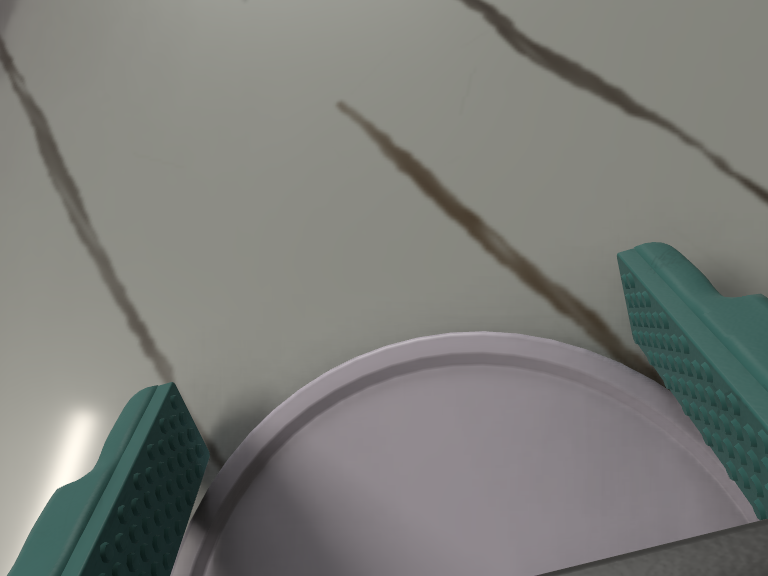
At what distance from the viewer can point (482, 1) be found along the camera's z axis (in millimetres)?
194

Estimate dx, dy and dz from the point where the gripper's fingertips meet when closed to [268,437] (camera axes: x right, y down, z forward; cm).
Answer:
(-2.8, 1.6, 0.1)

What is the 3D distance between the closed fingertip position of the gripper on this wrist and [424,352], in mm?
5

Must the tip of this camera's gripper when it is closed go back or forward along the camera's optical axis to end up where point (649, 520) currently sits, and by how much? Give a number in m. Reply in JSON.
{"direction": "back", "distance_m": 0.018}

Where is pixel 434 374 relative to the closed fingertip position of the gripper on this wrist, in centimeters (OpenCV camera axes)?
(0.7, 0.3, 0.0)

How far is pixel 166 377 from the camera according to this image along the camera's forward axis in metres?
0.173

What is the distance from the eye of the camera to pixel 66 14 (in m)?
0.226

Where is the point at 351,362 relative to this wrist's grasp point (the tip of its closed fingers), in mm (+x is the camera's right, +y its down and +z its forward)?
(-11, 1, 3)

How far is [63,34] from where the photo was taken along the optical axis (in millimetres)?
223

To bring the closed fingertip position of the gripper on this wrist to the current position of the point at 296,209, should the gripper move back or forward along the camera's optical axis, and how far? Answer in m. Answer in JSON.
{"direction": "forward", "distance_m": 0.031}

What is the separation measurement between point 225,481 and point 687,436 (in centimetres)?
9.1

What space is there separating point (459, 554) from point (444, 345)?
0.041 metres

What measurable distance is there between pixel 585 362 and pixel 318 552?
0.064m

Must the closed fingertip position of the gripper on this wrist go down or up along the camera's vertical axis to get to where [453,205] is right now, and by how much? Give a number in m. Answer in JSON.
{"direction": "up", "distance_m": 0.034}

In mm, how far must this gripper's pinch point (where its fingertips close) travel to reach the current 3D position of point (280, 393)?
32

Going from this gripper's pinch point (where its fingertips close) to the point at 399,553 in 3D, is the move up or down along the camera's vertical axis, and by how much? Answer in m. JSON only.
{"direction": "down", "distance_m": 0.036}

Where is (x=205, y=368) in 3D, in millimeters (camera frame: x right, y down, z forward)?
(-42, 19, 172)

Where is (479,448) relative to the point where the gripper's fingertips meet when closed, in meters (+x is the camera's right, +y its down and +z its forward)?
(0.015, 0.017, -0.007)

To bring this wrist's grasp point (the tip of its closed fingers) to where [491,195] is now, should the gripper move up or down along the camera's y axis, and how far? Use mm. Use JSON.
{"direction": "up", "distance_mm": 36}

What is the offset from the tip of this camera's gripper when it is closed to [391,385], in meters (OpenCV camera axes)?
(-0.002, 0.006, 0.001)
